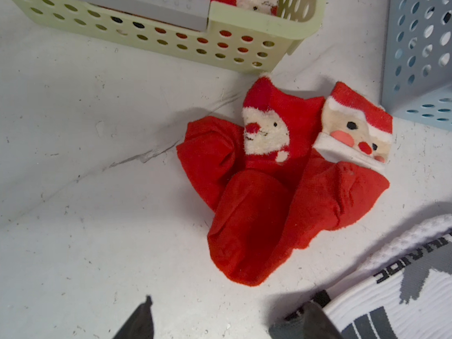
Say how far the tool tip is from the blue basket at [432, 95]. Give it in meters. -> 0.202 meters.
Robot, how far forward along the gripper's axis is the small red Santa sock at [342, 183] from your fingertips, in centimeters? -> 9.3 centimeters.
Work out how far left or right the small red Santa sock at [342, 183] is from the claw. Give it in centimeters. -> 7.3 centimeters right.
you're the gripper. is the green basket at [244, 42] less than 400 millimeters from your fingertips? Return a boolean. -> True
